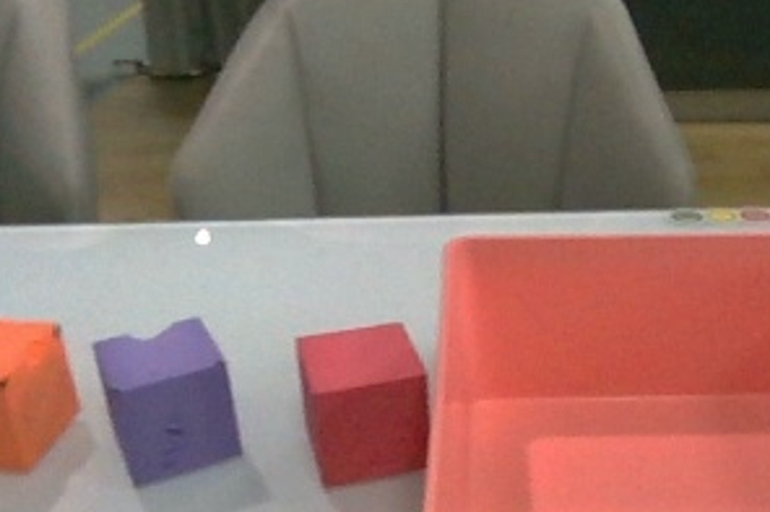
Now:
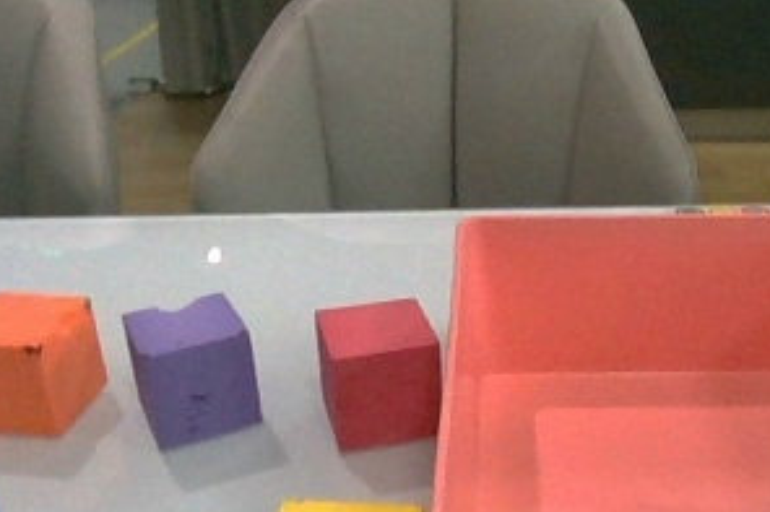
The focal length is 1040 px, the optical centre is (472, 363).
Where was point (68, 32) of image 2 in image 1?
[41, 28]
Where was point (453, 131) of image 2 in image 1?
[442, 128]
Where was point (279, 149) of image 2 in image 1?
[262, 149]
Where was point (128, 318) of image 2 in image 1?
[100, 347]
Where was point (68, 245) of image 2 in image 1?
[42, 256]
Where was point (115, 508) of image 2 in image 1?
out of view
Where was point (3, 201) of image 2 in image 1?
out of view
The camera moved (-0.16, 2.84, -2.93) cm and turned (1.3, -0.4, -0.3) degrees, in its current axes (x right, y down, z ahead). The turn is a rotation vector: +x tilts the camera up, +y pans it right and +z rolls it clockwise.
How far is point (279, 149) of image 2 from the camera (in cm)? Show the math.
In image 1: (262, 149)
Lens distortion: small
Corrected for the turn = (262, 149) rotated by (-1.3, 0.4, 0.3) degrees = (272, 173)
Parallax in y = 173 - 149 = 24 px
Pixels from centre = 173 - 363 = -190 px
Depth = (focal length * move down - pixels from centre * move ahead) / parallax = (1040 * 2.84 - (-190) * (-2.93)) / 24 = (2953.6 - 556.7) / 24 = 2396.9 / 24 = 99.9 cm
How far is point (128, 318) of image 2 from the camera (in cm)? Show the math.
In image 1: (100, 347)
Lens distortion: small
Corrected for the turn = (100, 347) rotated by (-1.3, 0.4, 0.3) degrees = (108, 369)
Parallax in y = 369 - 318 = 51 px
Pixels from centre = 369 - 363 = 6 px
Depth = (focal length * move down - pixels from centre * move ahead) / parallax = (1040 * 2.84 - 6 * (-2.93)) / 51 = (2953.6 - (-17.58)) / 51 = 2971.18 / 51 = 58.3 cm
